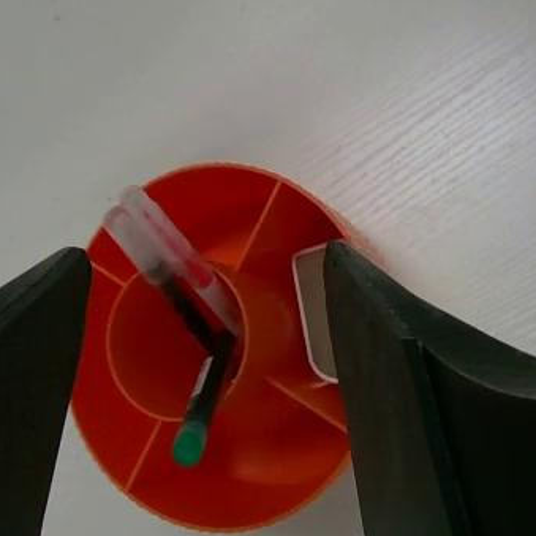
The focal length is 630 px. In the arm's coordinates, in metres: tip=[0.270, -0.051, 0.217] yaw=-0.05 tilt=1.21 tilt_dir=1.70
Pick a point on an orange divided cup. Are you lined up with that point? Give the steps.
Orange divided cup: pixel (275, 452)
Where the gripper would land, going straight down: (385, 314)
Gap right in the picture ≈ -0.051 m
Gap up in the picture ≈ -0.066 m
Picture right, in the arm's axes = (cos(yaw), sin(yaw)) = (cos(-0.05), sin(-0.05)) = (0.999, -0.050)
Picture up, in the arm's axes = (-sin(yaw), cos(yaw)) = (0.050, 0.999)
Move = gap right × picture right + gap up × picture up = -0.051 × (0.999, -0.050) + (-0.066) × (0.050, 0.999) = (-0.054, -0.063) m
New position = tip + move = (0.270, -0.051) + (-0.054, -0.063) = (0.216, -0.114) m
Length of the move = √((-0.054)² + (-0.063)²) = 0.083 m
Lined up (within 0.02 m)? 0.083 ≥ 0.02, so no
